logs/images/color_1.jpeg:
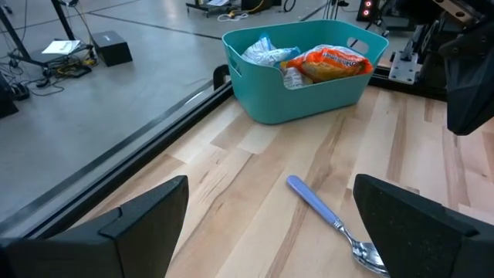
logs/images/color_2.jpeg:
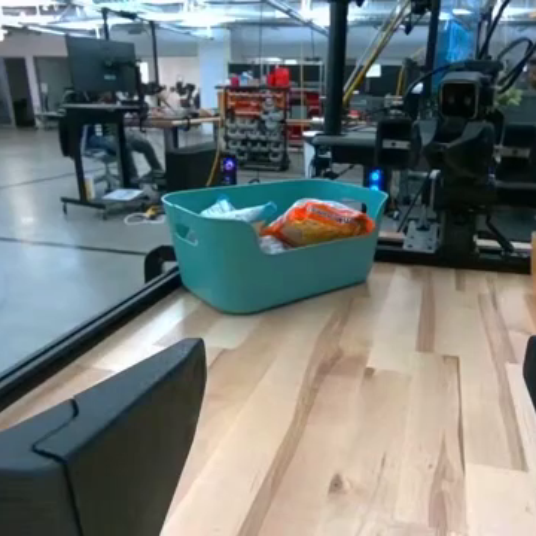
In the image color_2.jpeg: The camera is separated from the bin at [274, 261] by 54.7 centimeters.
